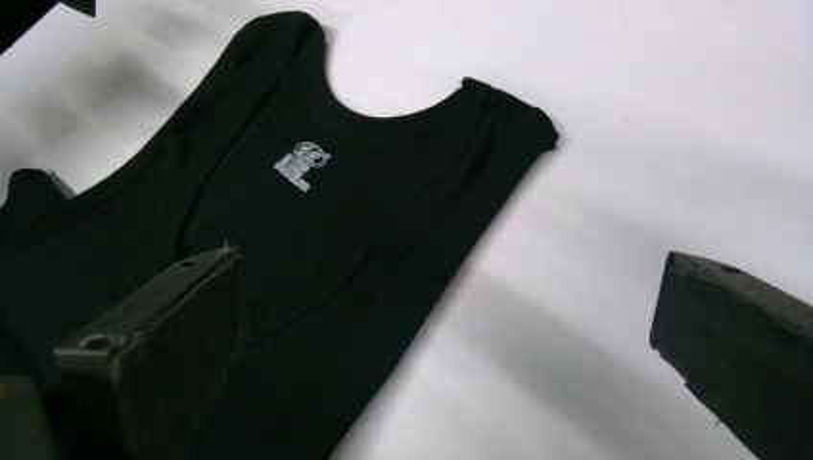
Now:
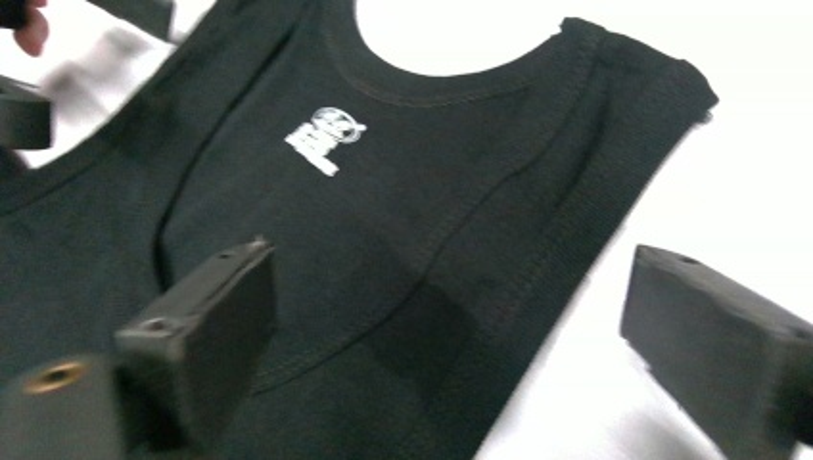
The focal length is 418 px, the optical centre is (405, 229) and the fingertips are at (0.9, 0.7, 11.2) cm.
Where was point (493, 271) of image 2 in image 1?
[409, 251]
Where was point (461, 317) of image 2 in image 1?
[388, 282]
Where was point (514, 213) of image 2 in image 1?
[423, 213]
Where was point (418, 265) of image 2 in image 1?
[362, 250]
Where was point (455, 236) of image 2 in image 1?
[385, 230]
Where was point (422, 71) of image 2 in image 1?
[371, 114]
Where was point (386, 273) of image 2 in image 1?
[342, 257]
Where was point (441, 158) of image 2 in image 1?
[381, 177]
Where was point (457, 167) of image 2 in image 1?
[390, 184]
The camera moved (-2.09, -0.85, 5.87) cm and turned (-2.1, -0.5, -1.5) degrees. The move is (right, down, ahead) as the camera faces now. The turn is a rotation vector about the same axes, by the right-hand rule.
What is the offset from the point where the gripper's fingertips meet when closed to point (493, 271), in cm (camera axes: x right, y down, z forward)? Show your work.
In image 1: (409, 251)
Lens distortion: small
With the camera's turn undone = (409, 251) rotated by (2.1, 0.5, 1.5) degrees = (412, 236)
Shift in x = 412 − 493 = -81 px
Pixels from centre = 412 − 405 = 7 px
Depth = (focal length × move right − pixels from centre × move ahead) / shift = (418 × (-2.09) − 7 × 5.87) / (-81) = (-873.62 − 41.09) / (-81) = -914.71 / (-81) = 11.3 cm
Right of the camera = (x − centre x) × depth / focal length = (493 − 405) × 11.3 / 418 = 2.4 cm
Down from the camera = (y − centre y) × depth / focal length = (271 − 229) × 11.3 / 418 = 1.1 cm
Offset = (right, down, depth) − fingertips = (2.4, 1.1, 11.3) − (0.9, 0.7, 11.2) = (1.5, 0.4, 0.1) cm
Between the fingers? yes
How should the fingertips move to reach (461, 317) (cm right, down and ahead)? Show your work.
In image 1: (388, 282)
Lens distortion: small
With the camera's turn undone = (388, 282) rotated by (2.1, 0.5, 1.5) degrees = (391, 266)
Shift in x = 391 − 461 = -70 px
Pixels from centre = 391 − 405 = -14 px
Depth = (focal length × move right − pixels from centre × move ahead) / shift = (418 × (-2.09) − (-14) × 5.87) / (-70) = (-873.62 − (-82.18)) / (-70) = -791.44 / (-70) = 11.3 cm
Right of the camera = (x − centre x) × depth / focal length = (461 − 405) × 11.3 / 418 = 1.5 cm
Down from the camera = (y − centre y) × depth / focal length = (317 − 229) × 11.3 / 418 = 2.4 cm
Offset = (right, down, depth) − fingertips = (1.5, 2.4, 11.3) − (0.9, 0.7, 11.2) = (0.6, 1.7, 0.1) cm
Between the fingers? maybe
